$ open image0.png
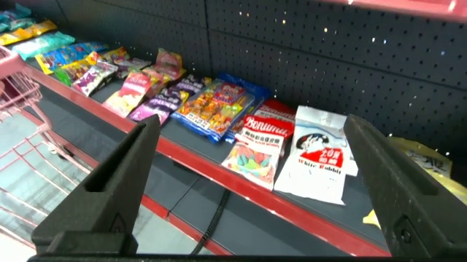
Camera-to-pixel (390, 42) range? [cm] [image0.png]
47.9
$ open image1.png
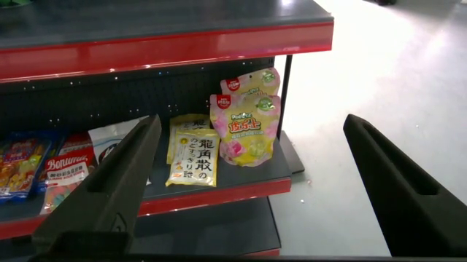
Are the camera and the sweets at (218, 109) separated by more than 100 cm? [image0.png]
No.
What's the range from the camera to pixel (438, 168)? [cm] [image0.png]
51.9
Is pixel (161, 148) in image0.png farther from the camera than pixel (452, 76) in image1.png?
No.
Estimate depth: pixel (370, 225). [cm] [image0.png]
44.8
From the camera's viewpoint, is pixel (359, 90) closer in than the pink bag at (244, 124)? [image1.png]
No.
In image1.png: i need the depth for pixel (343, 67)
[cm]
191.8
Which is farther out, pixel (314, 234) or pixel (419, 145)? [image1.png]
pixel (419, 145)
